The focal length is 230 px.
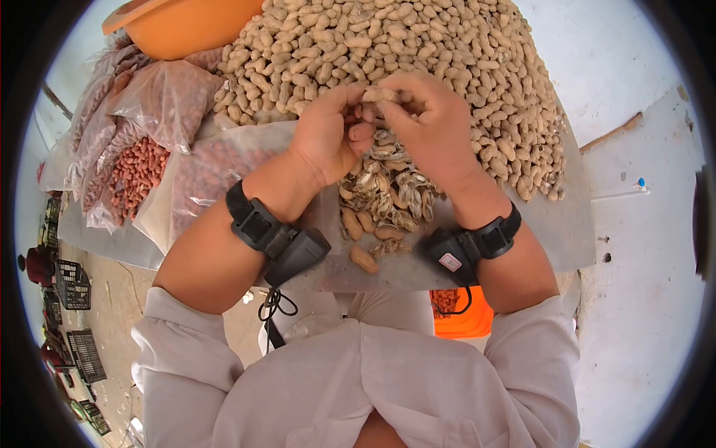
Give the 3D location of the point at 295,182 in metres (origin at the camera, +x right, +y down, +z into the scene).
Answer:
(-0.059, -0.036, 0.192)

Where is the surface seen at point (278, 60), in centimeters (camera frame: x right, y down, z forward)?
(-11.1, -21.5, 22.9)

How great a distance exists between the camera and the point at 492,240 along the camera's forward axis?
0.647 ft

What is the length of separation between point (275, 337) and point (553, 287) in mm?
524

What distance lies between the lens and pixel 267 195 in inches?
7.22

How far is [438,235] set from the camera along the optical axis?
231 mm

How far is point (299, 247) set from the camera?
0.201m

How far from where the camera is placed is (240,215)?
0.582 ft

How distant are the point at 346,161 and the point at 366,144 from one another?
3.2cm

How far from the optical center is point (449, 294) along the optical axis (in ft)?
3.270

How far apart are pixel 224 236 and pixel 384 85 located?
0.197m

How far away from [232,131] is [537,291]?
16.16 inches

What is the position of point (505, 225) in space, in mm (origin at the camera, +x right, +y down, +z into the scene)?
(139, 2, 191)

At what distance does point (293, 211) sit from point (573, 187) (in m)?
0.529

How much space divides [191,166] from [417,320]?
1.670 ft

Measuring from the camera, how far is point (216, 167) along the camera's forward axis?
0.771 ft

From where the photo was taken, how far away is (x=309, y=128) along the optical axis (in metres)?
0.180

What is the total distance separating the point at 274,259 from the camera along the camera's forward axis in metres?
0.205
